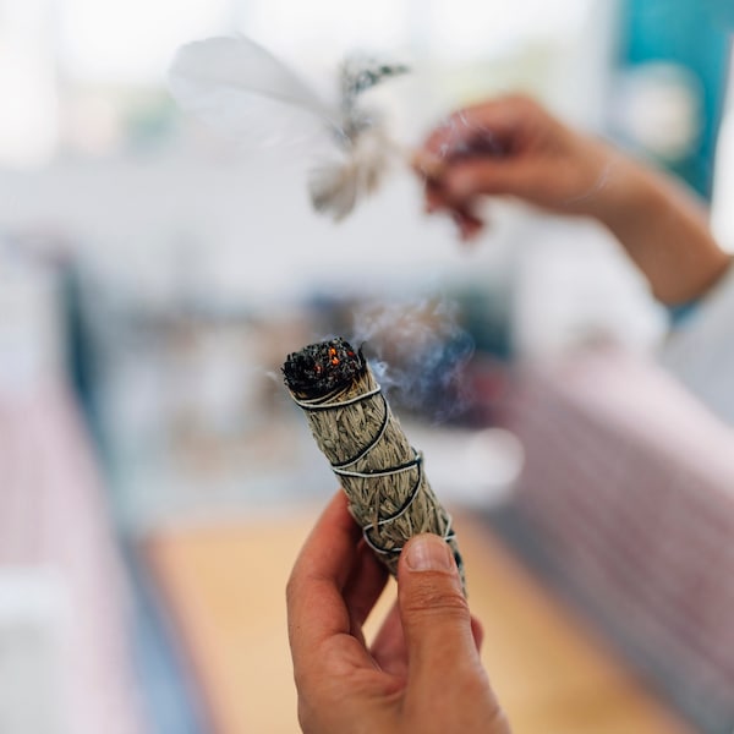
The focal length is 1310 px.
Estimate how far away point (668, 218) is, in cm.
78.2
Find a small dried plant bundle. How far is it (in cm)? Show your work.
Location: (366, 448)
Edges: (310, 345), (461, 575)
Size in the image = sqrt((461 - 310)^2 + (575 - 345)^2) = 275 px
Real size ≈ 11.2 cm
Depth = focal length * real size / size in the image = 1310 * 11.2 / 275 = 53.4 cm
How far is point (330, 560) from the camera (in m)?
0.594
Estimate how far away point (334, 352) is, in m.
0.520
